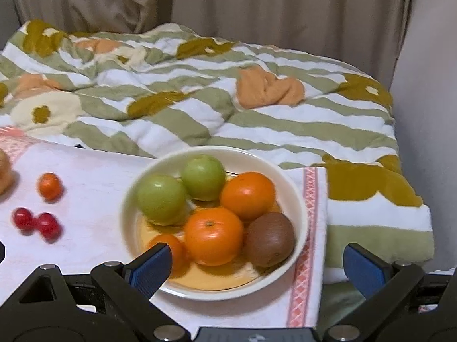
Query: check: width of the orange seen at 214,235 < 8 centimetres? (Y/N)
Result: Y
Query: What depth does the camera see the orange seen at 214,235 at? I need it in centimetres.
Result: 26.3 centimetres
